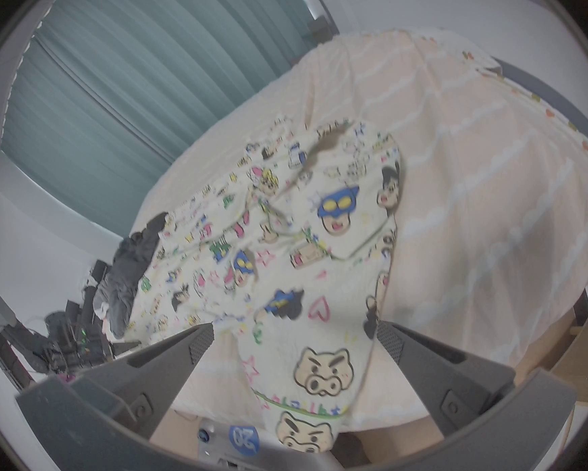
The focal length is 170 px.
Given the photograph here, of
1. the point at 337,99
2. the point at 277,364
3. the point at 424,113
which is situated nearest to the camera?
the point at 277,364

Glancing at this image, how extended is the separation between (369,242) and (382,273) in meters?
0.033

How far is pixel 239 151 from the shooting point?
486 millimetres

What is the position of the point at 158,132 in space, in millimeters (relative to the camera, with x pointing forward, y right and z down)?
(1196, -1238, -952)

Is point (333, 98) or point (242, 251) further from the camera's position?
point (333, 98)

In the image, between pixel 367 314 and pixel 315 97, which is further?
pixel 315 97

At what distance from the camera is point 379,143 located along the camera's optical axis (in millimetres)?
210

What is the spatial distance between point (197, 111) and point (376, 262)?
175.8 centimetres

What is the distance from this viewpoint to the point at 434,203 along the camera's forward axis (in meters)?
0.148

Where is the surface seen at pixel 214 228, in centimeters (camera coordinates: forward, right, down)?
(32.7, -15.7, -1.3)

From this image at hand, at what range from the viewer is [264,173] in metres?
0.309

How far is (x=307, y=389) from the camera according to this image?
0.117 metres

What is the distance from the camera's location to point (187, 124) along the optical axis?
1.246 meters

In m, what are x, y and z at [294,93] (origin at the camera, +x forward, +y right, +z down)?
(0.505, 0.003, -0.493)

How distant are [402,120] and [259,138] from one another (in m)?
0.374

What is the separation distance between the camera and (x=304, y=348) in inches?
5.63

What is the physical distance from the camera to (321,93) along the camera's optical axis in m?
0.385

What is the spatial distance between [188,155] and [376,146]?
3.858 ft

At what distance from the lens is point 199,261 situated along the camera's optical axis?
1.012ft

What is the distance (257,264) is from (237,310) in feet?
0.208

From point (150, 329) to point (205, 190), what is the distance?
0.396 metres

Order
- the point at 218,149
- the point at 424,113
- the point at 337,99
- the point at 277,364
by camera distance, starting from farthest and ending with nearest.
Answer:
the point at 218,149
the point at 337,99
the point at 424,113
the point at 277,364

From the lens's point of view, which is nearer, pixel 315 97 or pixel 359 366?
pixel 359 366
